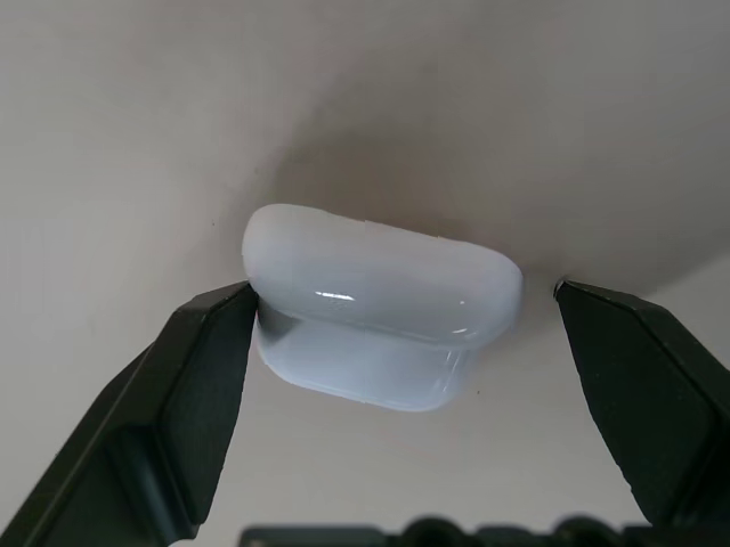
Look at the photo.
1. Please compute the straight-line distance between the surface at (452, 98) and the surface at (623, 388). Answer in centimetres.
6
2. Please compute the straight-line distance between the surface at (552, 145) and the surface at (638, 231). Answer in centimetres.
3
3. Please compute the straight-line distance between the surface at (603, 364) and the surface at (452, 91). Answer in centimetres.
6
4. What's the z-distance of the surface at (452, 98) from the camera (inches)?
3
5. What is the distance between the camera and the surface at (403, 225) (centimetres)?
10
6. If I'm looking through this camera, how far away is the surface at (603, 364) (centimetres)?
8
